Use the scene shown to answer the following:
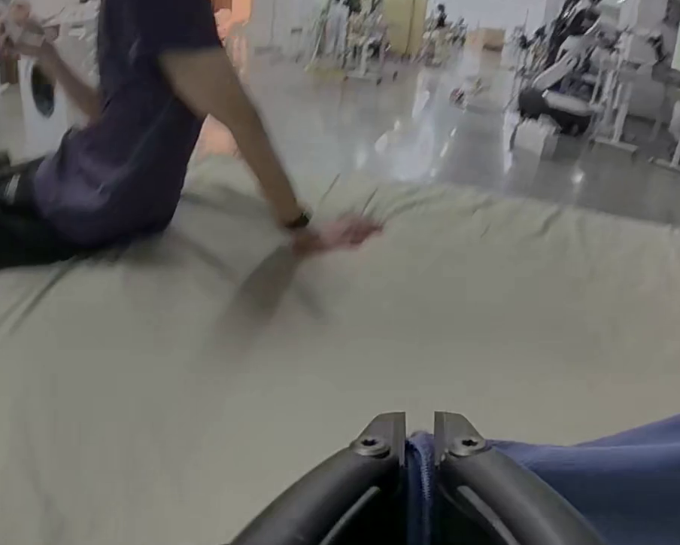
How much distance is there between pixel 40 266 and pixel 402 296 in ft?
1.941

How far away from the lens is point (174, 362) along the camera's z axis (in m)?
0.477

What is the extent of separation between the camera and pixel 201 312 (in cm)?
55.1

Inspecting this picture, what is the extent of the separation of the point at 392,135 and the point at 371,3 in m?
3.672

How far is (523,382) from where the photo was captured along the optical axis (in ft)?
1.495

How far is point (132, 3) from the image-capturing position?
0.397 m

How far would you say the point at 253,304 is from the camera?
1.876 ft

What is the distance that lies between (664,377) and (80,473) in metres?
0.672

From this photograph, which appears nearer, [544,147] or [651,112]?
[544,147]

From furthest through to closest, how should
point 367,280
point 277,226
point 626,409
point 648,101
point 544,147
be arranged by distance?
point 648,101
point 544,147
point 277,226
point 367,280
point 626,409

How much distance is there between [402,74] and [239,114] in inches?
218.89

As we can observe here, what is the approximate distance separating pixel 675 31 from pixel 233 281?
19.474 ft

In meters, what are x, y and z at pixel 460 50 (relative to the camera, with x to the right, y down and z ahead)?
(1.771, -3.423, 5.800)

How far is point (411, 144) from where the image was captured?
9.649 ft

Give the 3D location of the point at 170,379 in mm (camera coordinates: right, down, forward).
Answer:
(-191, 119, 454)

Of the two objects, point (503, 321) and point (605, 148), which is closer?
point (503, 321)

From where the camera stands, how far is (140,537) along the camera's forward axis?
300 millimetres

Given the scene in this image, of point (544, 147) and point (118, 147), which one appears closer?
point (118, 147)

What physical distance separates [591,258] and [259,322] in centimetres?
58.2

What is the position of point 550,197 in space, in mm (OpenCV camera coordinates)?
(1174, -411, 2169)

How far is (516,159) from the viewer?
2.741 metres

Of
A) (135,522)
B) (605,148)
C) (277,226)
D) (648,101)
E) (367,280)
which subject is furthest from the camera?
(648,101)

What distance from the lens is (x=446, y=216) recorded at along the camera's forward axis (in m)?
0.816
